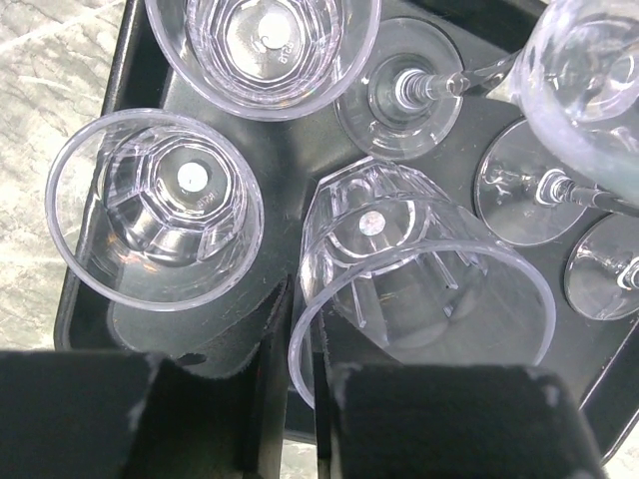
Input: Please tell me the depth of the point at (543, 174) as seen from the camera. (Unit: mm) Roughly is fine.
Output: Around 210mm.
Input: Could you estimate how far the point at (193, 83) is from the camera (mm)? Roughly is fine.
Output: The camera is 109mm from the point at (193, 83).
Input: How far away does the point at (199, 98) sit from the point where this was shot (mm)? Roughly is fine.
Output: Depth: 175mm.
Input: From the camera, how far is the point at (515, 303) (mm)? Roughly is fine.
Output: Close to 126mm.
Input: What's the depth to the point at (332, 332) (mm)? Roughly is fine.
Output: That's 92mm.
